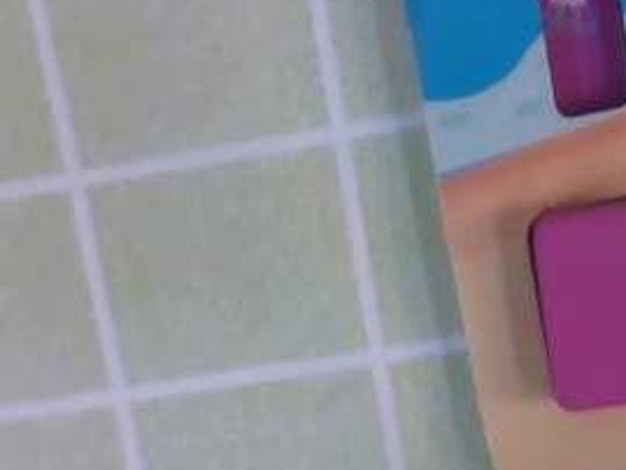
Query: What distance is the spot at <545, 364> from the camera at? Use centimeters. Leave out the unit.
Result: 23.5
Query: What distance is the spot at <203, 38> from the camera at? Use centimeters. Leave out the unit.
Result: 24.6
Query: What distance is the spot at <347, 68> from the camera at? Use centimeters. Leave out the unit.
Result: 24.2
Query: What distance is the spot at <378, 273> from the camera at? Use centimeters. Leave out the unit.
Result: 24.4
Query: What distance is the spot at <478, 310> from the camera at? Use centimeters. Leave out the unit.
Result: 23.6
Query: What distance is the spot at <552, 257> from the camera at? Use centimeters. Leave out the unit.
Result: 22.8
